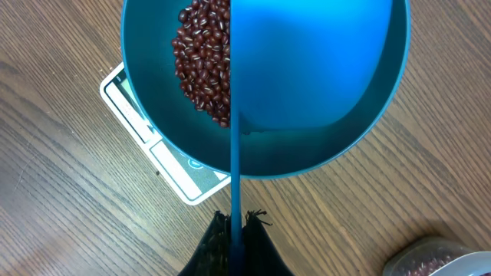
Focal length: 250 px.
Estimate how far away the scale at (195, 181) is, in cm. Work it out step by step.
Physical size ≈ 15.3 cm
Opposite edges: (103, 80), (211, 194)
Apparent size = √((211 - 103)² + (194 - 80)²) = 157 px
Distance from the camera = focal length · physical size / apparent size = 250 · 15.3 / 157 = 24.4 cm
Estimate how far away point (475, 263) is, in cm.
18.7
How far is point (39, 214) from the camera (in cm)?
27.6
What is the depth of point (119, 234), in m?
0.27
